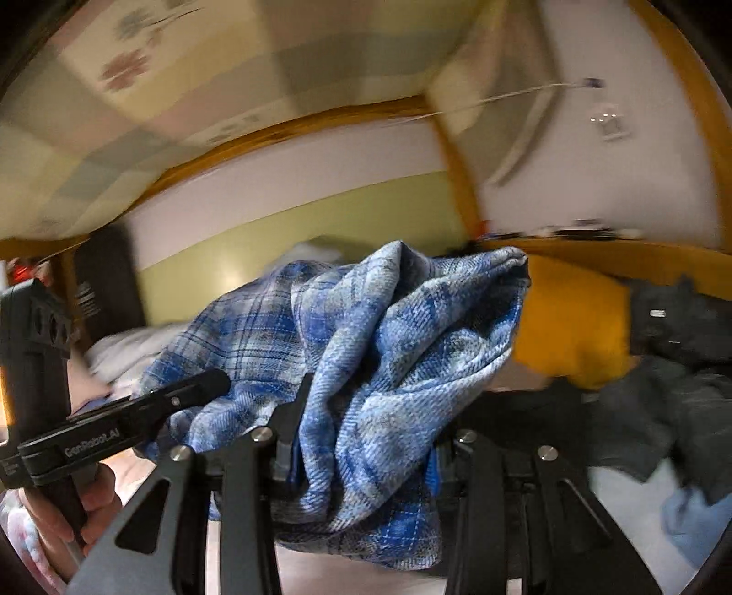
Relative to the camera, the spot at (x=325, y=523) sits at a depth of 3 in.
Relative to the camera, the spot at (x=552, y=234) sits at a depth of 24 in.
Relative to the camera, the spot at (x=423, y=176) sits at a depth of 41 in.
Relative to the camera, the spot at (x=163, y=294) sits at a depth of 41 in.
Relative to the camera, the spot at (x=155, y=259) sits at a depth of 40 in.
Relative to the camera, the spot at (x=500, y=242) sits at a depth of 33 in.
